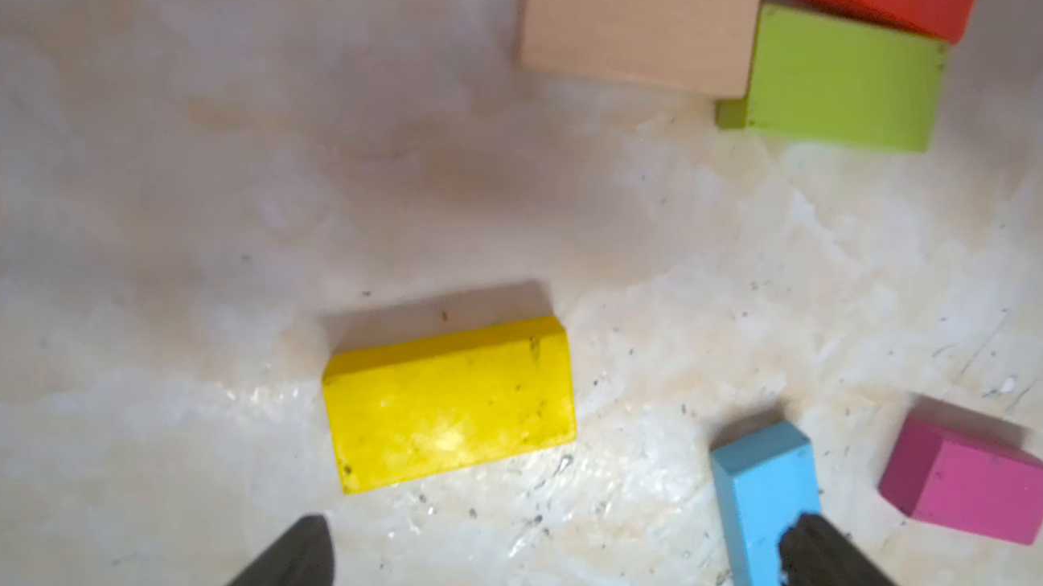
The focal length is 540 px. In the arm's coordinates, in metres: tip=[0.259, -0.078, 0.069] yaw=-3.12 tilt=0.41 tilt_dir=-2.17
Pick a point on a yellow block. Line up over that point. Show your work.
Yellow block: at (454, 401)
Going straight down, the gripper lands at: (512, 424)
Gap right in the image ≈ -0.014 m
Gap up in the image ≈ 0.008 m
Image right, in the arm's axes = (cos(yaw), sin(yaw)) = (cos(-3.12), sin(-3.12)) = (-1.000, -0.022)
Image up, in the arm's axes = (-sin(yaw), cos(yaw)) = (0.022, -1.000)
Move = gap right × image right + gap up × image up = -0.014 × (-1.000, -0.022) + 0.008 × (0.022, -1.000) = (0.014, -0.008) m
New position = tip + move = (0.259, -0.078) + (0.014, -0.008) = (0.273, -0.086) m
Distance to move = √(0.014² + (-0.008)²) = 0.016 m
Already lined up (within 0.02 m)? 0.016 < 0.02, so yes
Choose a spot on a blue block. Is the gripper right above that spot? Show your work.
Blue block: at (765, 469)
Going straight down, the gripper lands at: (512, 424)
Gap right in the image ≈ 0.078 m
Gap up in the image ≈ -0.023 m
Image right, in the arm's axes = (cos(yaw), sin(yaw)) = (cos(-3.12), sin(-3.12)) = (-1.000, -0.022)
Image up, in the arm's axes = (-sin(yaw), cos(yaw)) = (0.022, -1.000)
Move = gap right × image right + gap up × image up = 0.078 × (-1.000, -0.022) + (-0.023) × (0.022, -1.000) = (-0.079, 0.021) m
New position = tip + move = (0.259, -0.078) + (-0.079, 0.021) = (0.180, -0.057) m
Distance to move = √((-0.079)² + 0.021²) = 0.082 m
Lined up (within 0.02 m)? 0.082 ≥ 0.02, so no
